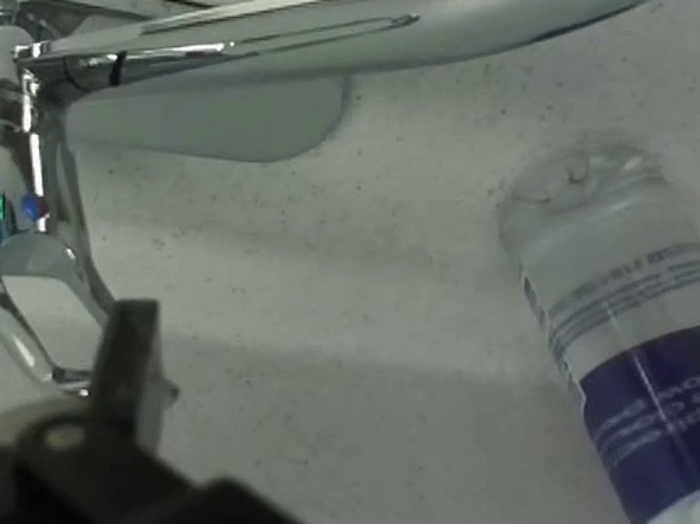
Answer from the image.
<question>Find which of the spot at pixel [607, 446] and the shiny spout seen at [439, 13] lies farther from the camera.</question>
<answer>the spot at pixel [607, 446]</answer>
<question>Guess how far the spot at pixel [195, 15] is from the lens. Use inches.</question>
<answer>10.6 in</answer>
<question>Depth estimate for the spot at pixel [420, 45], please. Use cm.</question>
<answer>23.8 cm</answer>
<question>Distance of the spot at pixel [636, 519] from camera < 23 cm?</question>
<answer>no</answer>
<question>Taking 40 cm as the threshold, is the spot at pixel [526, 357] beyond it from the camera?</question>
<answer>yes</answer>
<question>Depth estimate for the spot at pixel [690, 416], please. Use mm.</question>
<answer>392 mm</answer>
